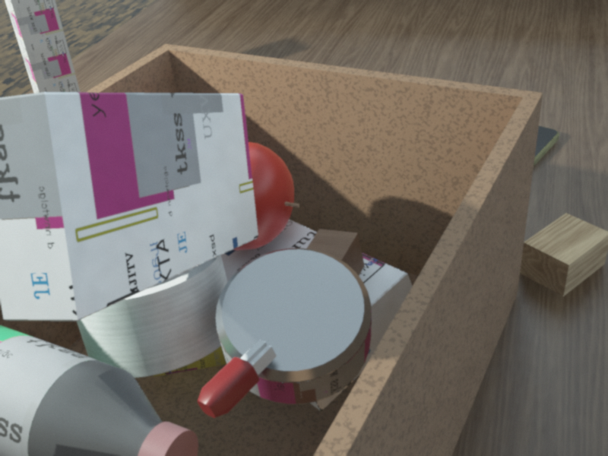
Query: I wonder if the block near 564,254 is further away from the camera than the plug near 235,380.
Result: yes
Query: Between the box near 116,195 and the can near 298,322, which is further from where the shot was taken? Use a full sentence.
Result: Of the can near 298,322 and the box near 116,195, the one with the larger depth is the can.
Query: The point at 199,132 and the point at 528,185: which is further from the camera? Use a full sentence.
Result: Between the point at 199,132 and the point at 528,185, the one lying at greater depth is the point at 528,185.
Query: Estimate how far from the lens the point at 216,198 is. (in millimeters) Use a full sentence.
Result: The point at 216,198 appears at a camera distance of 397 mm.
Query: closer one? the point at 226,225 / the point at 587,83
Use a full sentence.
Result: Of the point at 226,225 and the point at 587,83, the camera is closer to the point at 226,225.
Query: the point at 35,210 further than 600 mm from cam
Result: no
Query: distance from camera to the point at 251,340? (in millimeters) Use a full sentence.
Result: Judging by eye, the point at 251,340 is 375 mm from the camera.
